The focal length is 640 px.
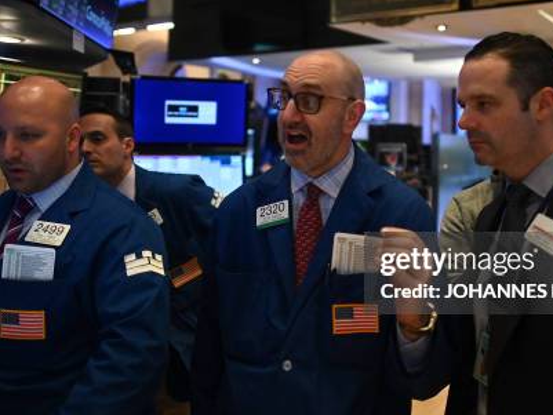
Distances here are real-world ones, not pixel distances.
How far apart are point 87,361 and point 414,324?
0.81 meters

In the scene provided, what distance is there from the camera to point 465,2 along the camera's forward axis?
658 cm

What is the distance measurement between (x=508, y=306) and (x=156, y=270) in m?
0.85

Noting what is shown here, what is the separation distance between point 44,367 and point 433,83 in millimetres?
15059

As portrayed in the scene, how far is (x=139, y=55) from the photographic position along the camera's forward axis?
12310 millimetres

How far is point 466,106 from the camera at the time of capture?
4.97 ft

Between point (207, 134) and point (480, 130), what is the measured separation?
9.27 ft

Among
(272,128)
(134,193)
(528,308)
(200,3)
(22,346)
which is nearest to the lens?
(528,308)

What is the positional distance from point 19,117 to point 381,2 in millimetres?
5751

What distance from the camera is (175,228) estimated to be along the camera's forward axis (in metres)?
2.95

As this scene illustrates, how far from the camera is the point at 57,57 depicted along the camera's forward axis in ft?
11.5

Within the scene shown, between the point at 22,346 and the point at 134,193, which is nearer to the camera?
the point at 22,346

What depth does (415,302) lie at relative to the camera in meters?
1.45

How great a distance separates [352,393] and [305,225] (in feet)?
1.49

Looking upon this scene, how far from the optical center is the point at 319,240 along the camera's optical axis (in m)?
1.69

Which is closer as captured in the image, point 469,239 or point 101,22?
point 469,239

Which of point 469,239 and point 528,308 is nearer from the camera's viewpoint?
point 528,308

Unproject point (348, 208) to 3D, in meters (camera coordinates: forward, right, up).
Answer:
(1.69, 0.19, 0.00)

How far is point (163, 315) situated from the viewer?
1.65m

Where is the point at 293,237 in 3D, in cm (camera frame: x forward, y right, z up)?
(174, 5, -8)

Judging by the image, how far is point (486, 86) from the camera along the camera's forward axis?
1.46 meters

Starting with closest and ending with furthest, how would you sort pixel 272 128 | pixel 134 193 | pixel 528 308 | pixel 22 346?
pixel 528 308 < pixel 22 346 < pixel 134 193 < pixel 272 128

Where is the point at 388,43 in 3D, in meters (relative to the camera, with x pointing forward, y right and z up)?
(9.74, 1.72, 2.52)
